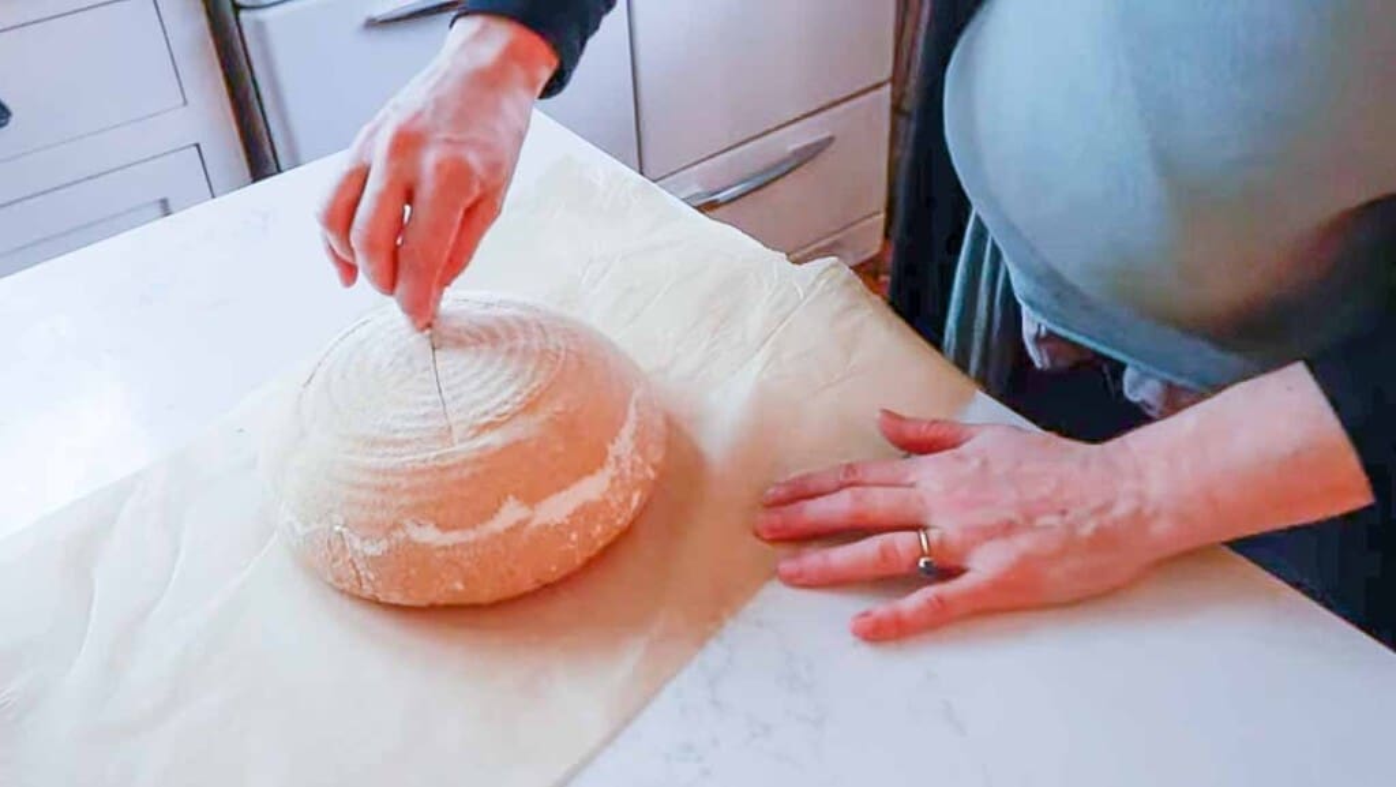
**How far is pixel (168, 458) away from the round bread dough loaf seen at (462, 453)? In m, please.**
0.215

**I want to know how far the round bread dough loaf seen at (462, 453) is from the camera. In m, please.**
1.015

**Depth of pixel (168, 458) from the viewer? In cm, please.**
112.3

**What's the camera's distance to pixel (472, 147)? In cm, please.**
104.6

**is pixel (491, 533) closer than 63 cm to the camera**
No.

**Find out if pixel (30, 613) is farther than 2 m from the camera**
No.

